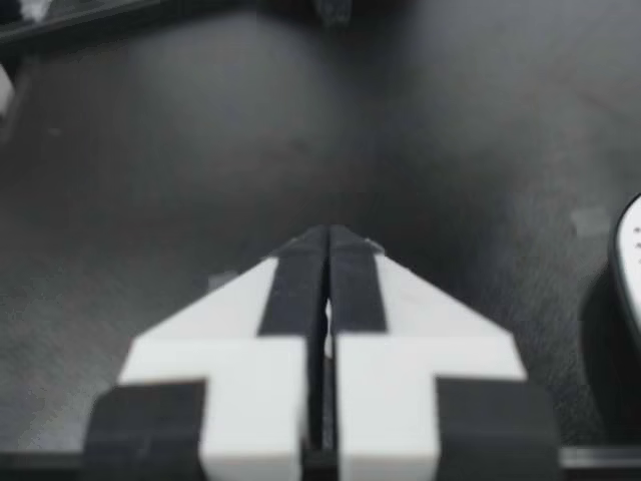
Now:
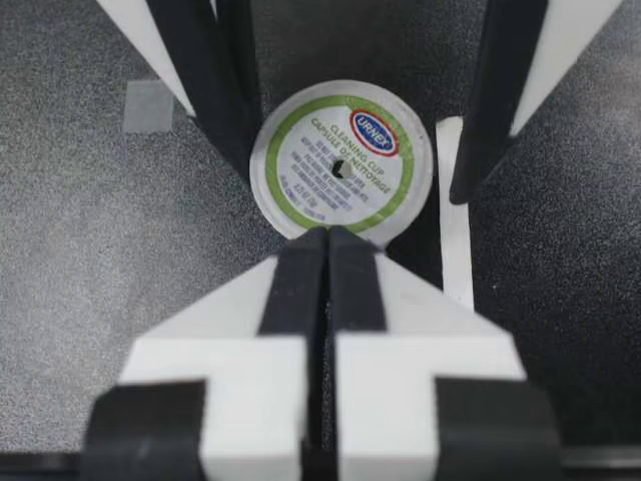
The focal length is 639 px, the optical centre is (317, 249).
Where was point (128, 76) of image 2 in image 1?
[209, 275]
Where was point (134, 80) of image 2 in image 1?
[212, 276]
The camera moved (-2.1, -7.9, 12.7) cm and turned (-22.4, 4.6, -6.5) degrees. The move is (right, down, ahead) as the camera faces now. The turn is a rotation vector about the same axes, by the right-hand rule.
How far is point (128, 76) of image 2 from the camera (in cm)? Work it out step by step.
In image 1: (209, 275)
Lens distortion: small
With the camera's turn undone = (209, 275) rotated by (22.4, -4.6, 6.5) degrees = (158, -3)
Disparity in y = -3 - 76 = -79 px
Pixels from centre = -3 - 249 = -252 px
Depth = (focal length * move down - pixels from centre * move ahead) / disparity = (639 * (-7.9) - (-252) * 12.7) / (-79) = (-5048.1 - (-3200.4)) / (-79) = -1847.7 / (-79) = 23.4 cm
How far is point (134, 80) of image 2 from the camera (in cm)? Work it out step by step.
In image 1: (212, 276)
Lens distortion: small
With the camera's turn undone = (212, 276) rotated by (22.4, -4.6, 6.5) degrees = (161, -2)
Disparity in y = -2 - 80 = -82 px
Pixels from centre = -2 - 249 = -251 px
Depth = (focal length * move down - pixels from centre * move ahead) / disparity = (639 * (-7.9) - (-251) * 12.7) / (-82) = (-5048.1 - (-3187.7)) / (-82) = -1860.4 / (-82) = 22.7 cm
